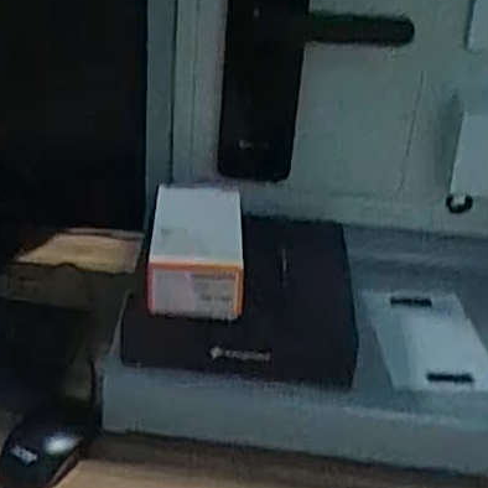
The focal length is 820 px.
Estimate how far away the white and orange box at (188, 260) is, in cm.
76.6
